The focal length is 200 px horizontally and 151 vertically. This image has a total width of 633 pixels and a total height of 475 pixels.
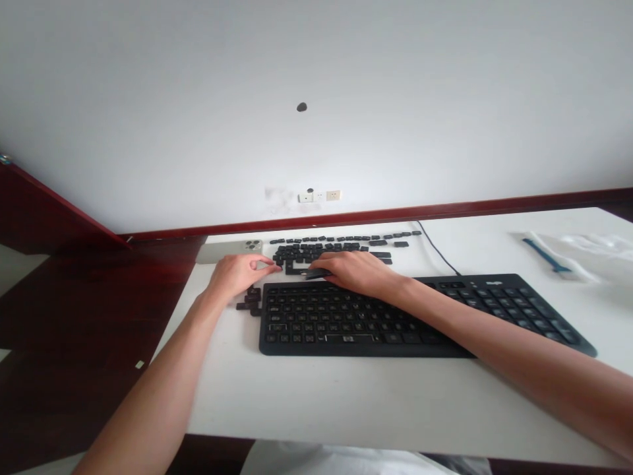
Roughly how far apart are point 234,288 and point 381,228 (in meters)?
0.379

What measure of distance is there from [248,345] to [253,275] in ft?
0.470

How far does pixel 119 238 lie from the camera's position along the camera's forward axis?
1470 millimetres

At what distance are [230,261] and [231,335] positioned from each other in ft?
0.528

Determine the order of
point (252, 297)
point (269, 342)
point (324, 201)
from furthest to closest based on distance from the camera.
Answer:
point (324, 201)
point (252, 297)
point (269, 342)

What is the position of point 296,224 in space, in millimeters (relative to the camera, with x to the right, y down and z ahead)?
(-160, -129, 1557)

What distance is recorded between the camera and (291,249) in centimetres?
46.8

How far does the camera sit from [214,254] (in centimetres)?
46.4

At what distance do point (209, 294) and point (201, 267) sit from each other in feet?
0.545

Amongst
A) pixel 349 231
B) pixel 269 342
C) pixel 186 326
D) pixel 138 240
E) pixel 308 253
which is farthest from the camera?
pixel 138 240

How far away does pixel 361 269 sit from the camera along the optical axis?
12.98 inches

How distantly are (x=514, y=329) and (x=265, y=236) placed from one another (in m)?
0.434

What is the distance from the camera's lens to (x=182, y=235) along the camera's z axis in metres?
1.669

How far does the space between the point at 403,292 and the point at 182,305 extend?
396 millimetres

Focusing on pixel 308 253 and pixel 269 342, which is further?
pixel 308 253

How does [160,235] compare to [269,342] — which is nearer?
[269,342]

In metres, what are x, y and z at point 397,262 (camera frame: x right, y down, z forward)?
(0.155, 0.064, 0.440)

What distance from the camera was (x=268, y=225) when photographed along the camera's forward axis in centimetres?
158.5

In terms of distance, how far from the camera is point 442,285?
1.280ft

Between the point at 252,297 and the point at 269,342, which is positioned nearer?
the point at 269,342

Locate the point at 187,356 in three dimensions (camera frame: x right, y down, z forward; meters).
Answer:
(-0.178, 0.220, 0.256)

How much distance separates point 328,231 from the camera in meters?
0.516

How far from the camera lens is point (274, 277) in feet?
1.321
